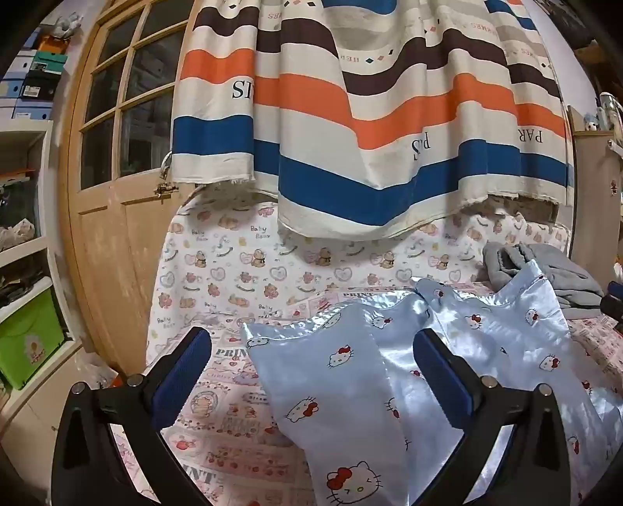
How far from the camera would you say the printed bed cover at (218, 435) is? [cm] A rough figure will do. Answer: About 15 cm
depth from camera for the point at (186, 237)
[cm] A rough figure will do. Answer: About 45 cm
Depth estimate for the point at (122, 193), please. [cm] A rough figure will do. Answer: About 60 cm
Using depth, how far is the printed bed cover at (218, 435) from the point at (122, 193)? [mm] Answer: About 800 mm
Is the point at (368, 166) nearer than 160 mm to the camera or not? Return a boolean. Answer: False
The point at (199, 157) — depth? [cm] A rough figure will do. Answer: About 33 cm
